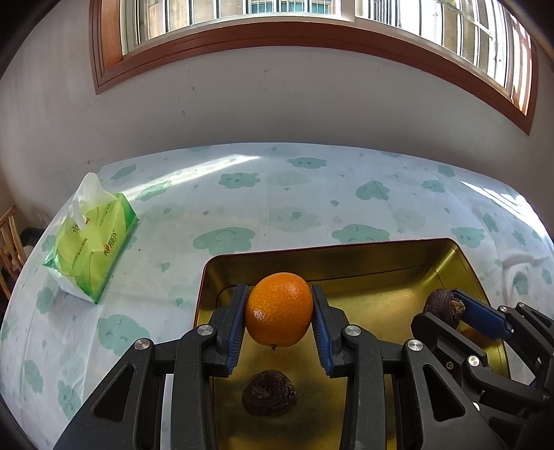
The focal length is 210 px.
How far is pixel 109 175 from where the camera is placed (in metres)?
0.368

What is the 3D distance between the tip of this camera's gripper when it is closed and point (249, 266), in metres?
0.042

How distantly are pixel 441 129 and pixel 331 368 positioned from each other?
25.89 inches

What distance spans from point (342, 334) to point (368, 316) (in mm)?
109

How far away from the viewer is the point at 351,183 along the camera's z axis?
309 millimetres

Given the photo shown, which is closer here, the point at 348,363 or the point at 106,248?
the point at 348,363

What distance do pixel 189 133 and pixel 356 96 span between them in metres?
0.448

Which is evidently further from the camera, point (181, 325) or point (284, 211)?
point (284, 211)

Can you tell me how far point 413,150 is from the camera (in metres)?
0.476

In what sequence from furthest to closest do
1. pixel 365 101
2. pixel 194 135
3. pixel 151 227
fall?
pixel 194 135
pixel 365 101
pixel 151 227

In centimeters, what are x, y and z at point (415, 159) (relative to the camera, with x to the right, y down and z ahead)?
(31.4, -17.3, 39.3)

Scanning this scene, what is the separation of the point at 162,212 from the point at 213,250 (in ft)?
0.378

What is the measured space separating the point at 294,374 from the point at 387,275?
0.429ft

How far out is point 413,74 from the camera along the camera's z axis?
13.02 inches

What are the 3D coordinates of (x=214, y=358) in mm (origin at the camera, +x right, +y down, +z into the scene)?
(-24, 47, 68)

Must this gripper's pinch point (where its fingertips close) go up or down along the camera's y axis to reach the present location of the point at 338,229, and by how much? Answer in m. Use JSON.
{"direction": "up", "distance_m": 0.041}

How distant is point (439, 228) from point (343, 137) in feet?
1.159

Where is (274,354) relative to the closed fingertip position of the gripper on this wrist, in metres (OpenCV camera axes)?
(-0.003, 0.059, 0.017)

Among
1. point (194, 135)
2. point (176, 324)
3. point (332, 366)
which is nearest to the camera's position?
point (332, 366)

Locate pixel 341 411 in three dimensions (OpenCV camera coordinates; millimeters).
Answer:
(47, 131, 112)

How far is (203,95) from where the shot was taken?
0.432 metres

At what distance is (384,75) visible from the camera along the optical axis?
1.167 ft

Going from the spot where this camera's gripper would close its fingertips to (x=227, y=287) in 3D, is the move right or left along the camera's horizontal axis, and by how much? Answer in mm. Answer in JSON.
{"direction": "left", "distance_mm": 45}

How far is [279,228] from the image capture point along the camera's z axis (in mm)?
244

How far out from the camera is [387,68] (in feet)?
1.109

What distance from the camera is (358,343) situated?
2.75 inches

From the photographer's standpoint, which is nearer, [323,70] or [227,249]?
[227,249]
